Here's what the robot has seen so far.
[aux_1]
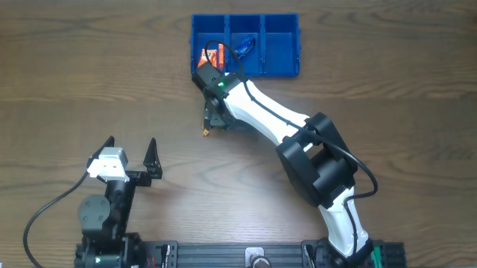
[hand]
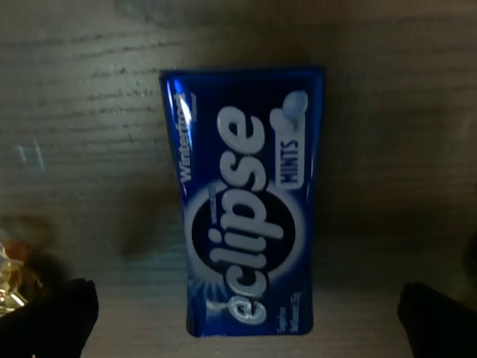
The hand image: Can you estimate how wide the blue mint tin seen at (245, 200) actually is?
31 millimetres

